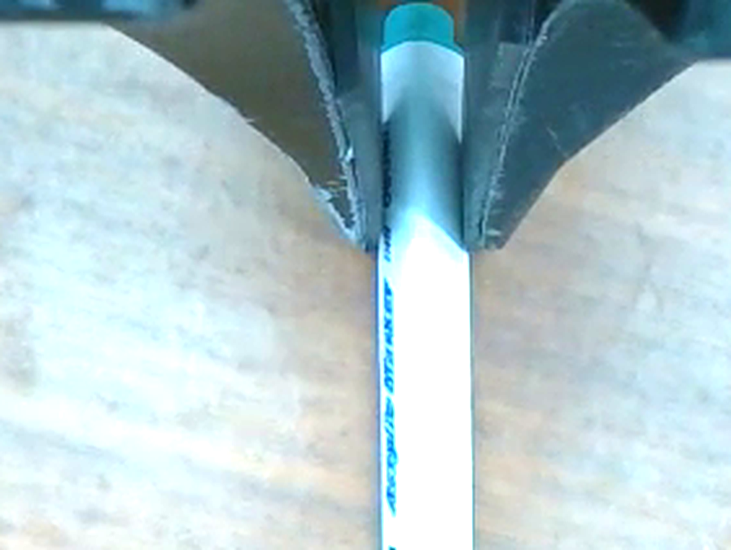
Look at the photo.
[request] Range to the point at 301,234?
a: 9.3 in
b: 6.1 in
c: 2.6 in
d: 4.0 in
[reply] b
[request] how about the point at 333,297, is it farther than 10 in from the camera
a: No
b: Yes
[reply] a
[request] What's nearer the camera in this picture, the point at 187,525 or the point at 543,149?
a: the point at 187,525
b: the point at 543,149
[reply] b
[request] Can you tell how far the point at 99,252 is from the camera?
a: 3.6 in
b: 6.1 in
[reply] b
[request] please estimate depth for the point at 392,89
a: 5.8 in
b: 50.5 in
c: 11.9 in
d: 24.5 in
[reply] a
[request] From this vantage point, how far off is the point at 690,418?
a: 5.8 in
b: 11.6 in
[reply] a
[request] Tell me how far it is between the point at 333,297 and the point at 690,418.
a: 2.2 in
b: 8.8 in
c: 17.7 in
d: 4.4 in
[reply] a
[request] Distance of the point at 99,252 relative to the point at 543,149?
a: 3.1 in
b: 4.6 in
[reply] a
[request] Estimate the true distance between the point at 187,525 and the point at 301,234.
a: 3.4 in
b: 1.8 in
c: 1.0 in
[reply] b
